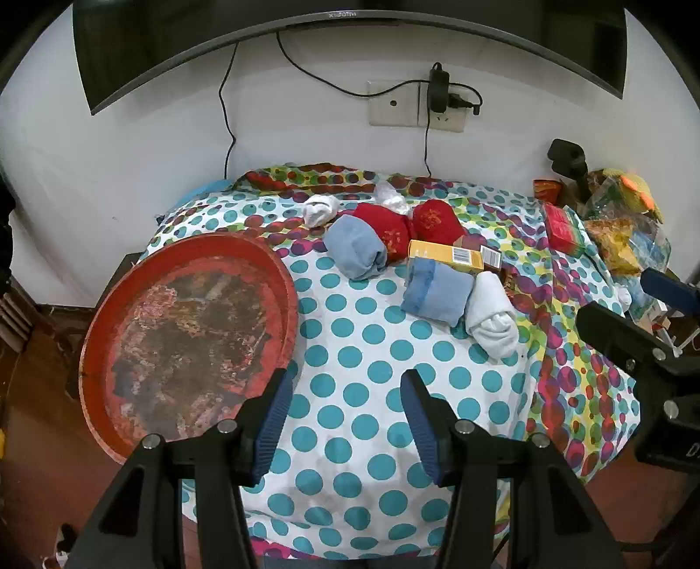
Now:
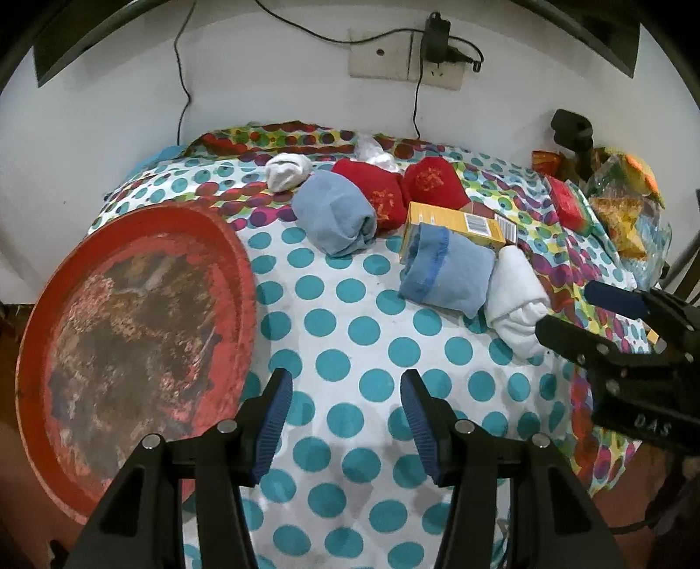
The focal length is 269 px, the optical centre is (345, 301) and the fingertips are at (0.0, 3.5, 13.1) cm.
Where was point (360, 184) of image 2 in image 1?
[375, 226]
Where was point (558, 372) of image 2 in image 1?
[527, 371]
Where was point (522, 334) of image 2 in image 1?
[492, 339]
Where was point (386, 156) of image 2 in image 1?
[399, 198]
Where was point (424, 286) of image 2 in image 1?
[417, 303]
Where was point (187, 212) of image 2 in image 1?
[240, 241]
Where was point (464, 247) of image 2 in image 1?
[447, 274]
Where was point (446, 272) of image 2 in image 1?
[432, 293]
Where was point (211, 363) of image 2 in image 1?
[262, 354]
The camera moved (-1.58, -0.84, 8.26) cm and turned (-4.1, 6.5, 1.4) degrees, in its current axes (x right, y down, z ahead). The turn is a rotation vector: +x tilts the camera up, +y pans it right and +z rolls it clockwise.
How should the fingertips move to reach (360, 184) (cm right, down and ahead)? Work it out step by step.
Same point in image 1: (375, 226)
Lens distortion: too large to triangulate
Depth by eye: about 24.0 cm
Right of the camera: about 1.4 cm
Down from the camera: about -11.1 cm
From the fingertips = (right, down, depth) - fingertips = (1.4, -11.1, 24.0) - (0.0, 3.5, 13.1) = (1.4, -14.6, 10.9) cm
Between the fingers? no
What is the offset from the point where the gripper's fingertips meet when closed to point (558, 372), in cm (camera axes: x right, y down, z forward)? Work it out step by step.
Same point in image 1: (527, 371)
Lens distortion: too large to triangulate
Depth by eye: about 16.8 cm
Right of the camera: about 17.9 cm
Down from the camera: about 6.0 cm
From the fingertips = (right, down, depth) - fingertips = (17.9, 6.0, 16.8) - (0.0, 3.5, 13.1) = (17.9, 2.5, 3.7) cm
Between the fingers? no
